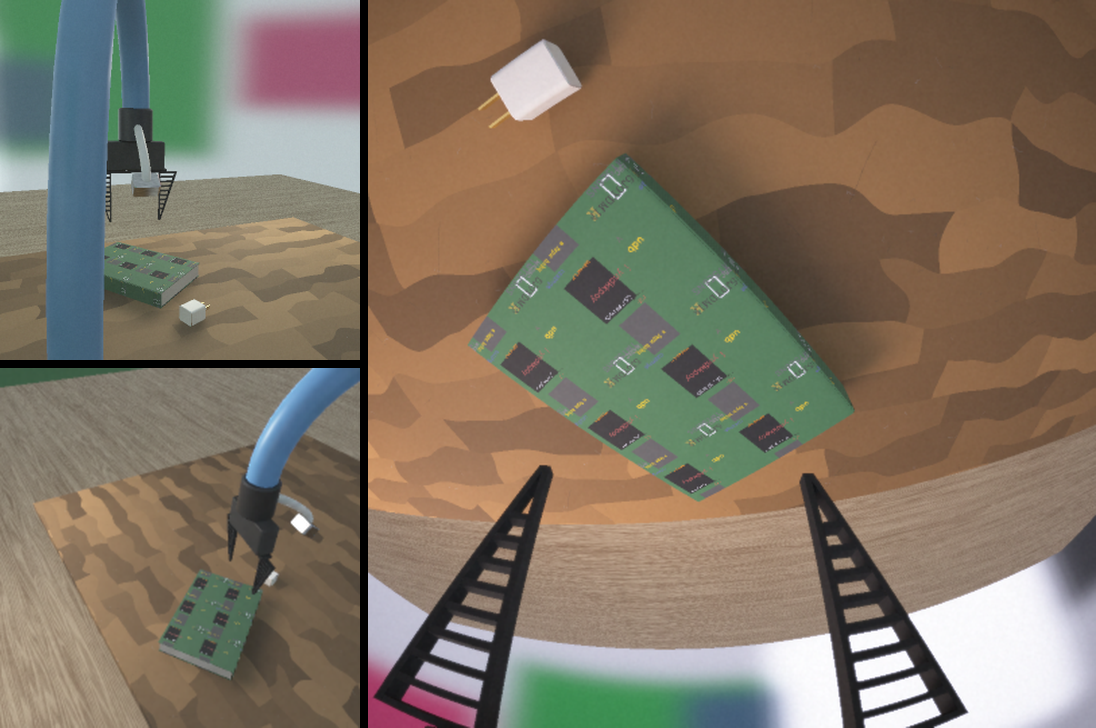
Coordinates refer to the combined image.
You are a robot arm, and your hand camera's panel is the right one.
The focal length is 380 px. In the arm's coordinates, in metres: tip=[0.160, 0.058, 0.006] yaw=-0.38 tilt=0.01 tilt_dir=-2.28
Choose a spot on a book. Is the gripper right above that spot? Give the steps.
Book: pixel (658, 341)
Spot straight below the gripper: (681, 323)
Gap right in the image ≈ -0.012 m
Gap up in the image ≈ -0.012 m
Image right, in the arm's axes = (cos(yaw), sin(yaw)) = (cos(-0.38), sin(-0.38)) = (0.929, -0.371)
Image up, in the arm's axes = (-sin(yaw), cos(yaw)) = (0.371, 0.929)
Move = gap right × image right + gap up × image up = -0.012 × (0.929, -0.371) + (-0.012) × (0.371, 0.929) = (-0.016, -0.007) m
New position = tip + move = (0.160, 0.058) + (-0.016, -0.007) = (0.144, 0.051) m
Distance to move = √((-0.016)² + (-0.007)²) = 0.017 m
Lined up (within 0.02 m)? 0.017 < 0.02, so yes
